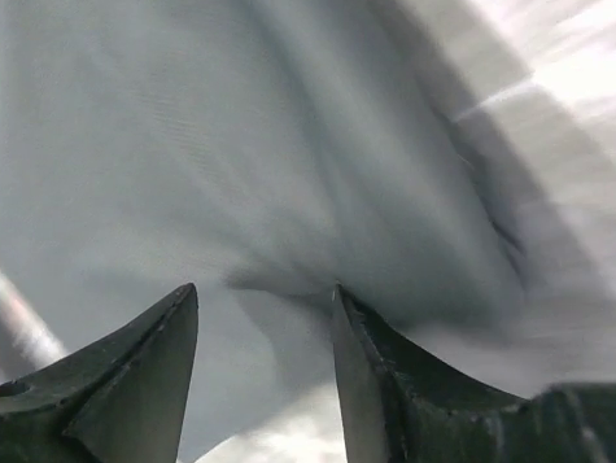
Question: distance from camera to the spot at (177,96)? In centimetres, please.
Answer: It's 15.7 centimetres away.

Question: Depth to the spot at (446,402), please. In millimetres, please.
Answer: It's roughly 69 millimetres from the lens.

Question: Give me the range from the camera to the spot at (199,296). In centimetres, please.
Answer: It's about 19.8 centimetres away.

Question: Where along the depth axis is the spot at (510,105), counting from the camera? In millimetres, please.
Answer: 110 millimetres or so.

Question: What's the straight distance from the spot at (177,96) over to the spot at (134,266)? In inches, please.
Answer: The distance is about 3.6 inches.

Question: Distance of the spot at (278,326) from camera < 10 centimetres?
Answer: No

